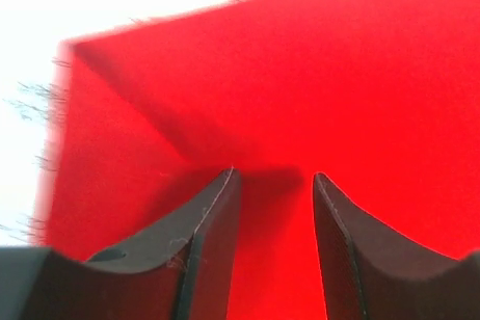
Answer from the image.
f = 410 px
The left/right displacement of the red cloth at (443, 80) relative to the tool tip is 71 millimeters right.
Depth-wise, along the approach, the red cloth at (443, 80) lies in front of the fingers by 45 millimeters.
